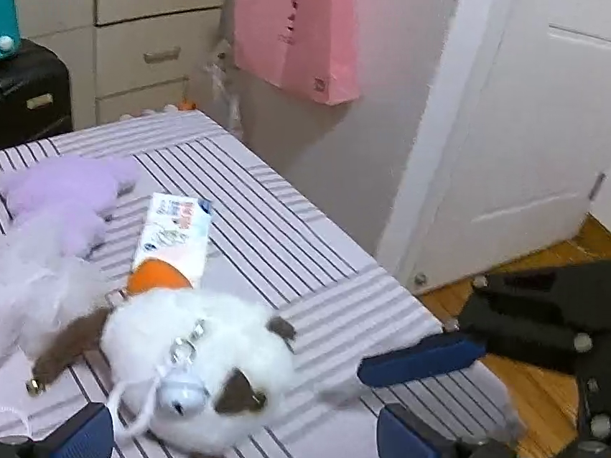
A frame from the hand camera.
narrower than 50 mm, the round white plush toy?
Answer:
Nope
Say the depth of the round white plush toy. In millimeters, please. Leave out the unit.
Answer:
216
How far would I have to move to get from the pale purple plush at pixel (75, 189) to the round white plush toy at pixel (199, 364) in a straight line (millimeters)? Leave out the unit.
Answer:
181
